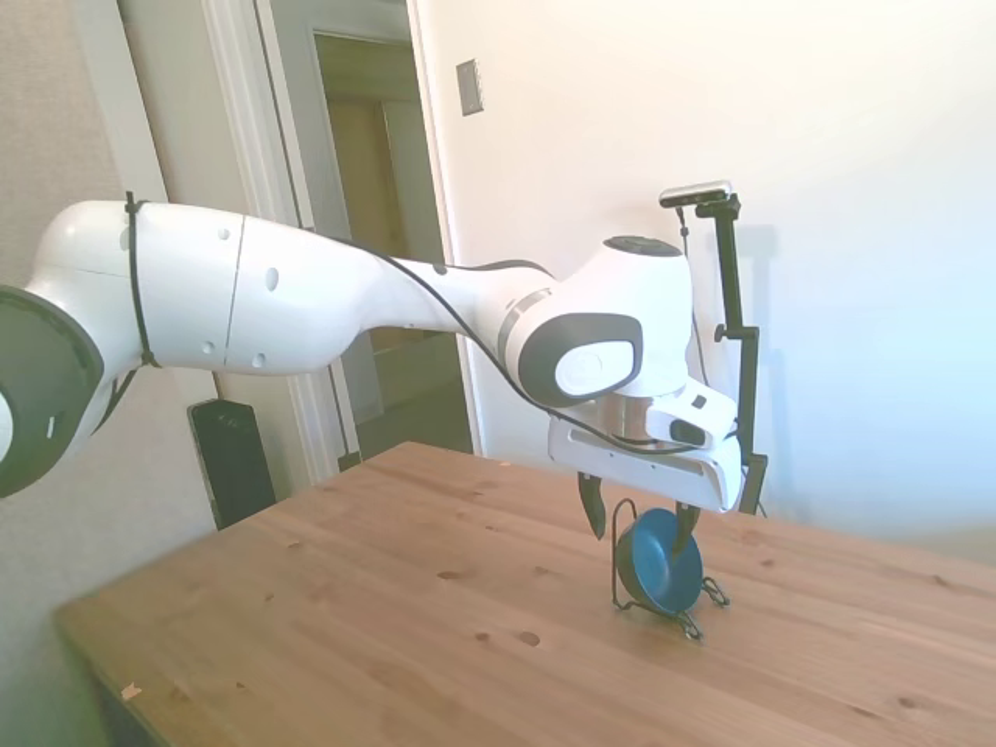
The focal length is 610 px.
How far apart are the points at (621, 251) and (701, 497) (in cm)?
25.0
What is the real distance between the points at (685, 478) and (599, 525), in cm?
13.9
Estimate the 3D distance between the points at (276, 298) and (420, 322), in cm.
18.7
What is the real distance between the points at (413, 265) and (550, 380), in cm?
16.3
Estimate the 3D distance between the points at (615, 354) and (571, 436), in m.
0.173
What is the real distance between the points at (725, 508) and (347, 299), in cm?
39.2
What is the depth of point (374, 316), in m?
0.518
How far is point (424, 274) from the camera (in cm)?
54.3
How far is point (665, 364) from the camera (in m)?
0.537
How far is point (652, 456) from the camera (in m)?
0.598
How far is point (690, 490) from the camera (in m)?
0.587
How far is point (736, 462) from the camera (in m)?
0.561
